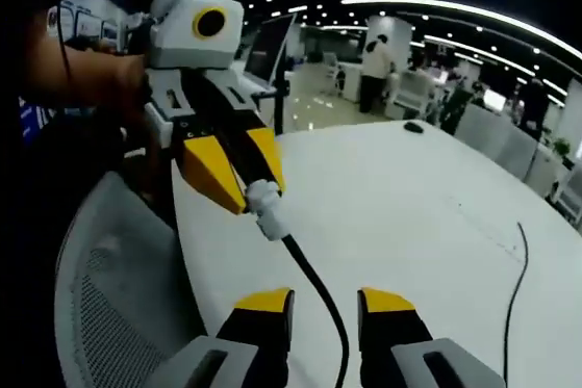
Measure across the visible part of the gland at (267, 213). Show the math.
True size ≈ 3.4 cm
Edges: (258, 180), (275, 240)
Size in pixels = √((275 - 258)² + (240 - 180)²) = 62 px
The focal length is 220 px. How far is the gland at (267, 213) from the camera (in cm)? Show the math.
Distance = focal length × true size / size in pixels = 220 × 3.4 / 62 = 12.1 cm
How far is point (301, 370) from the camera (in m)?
0.187
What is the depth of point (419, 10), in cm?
397.1
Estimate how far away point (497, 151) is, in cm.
81.4
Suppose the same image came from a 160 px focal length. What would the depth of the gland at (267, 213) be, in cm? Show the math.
Distance = focal length × true size / size in pixels = 160 × 3.4 / 62 = 8.8 cm
